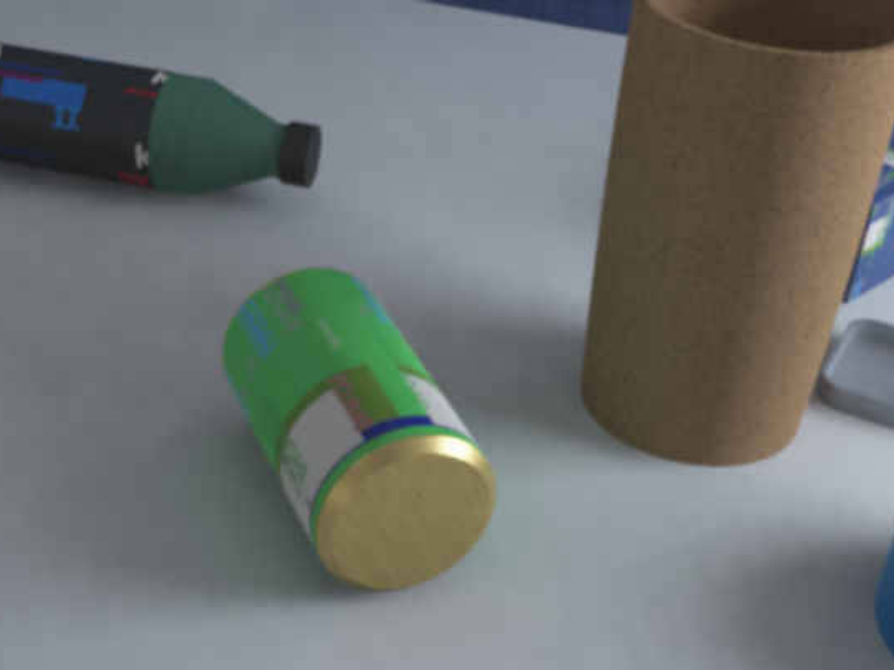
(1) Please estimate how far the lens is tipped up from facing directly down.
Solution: Approx. 58 degrees
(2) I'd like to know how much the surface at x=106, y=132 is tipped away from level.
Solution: Approx. 74 degrees
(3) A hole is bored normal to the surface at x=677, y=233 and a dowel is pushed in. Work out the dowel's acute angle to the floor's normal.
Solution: Approx. 89 degrees
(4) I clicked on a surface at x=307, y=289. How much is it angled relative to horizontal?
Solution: Approx. 8 degrees
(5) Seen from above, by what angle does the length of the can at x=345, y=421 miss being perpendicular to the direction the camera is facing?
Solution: Approx. 68 degrees
